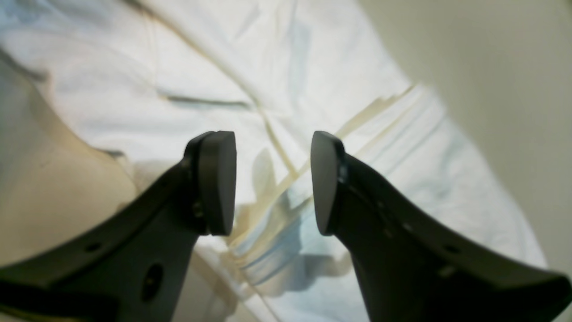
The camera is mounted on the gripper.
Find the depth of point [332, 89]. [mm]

172 millimetres.

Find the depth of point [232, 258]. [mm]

156 millimetres.

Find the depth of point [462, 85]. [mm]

182 millimetres.

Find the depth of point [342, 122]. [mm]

171 millimetres.

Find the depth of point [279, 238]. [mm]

161 millimetres.

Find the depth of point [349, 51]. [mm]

176 millimetres.

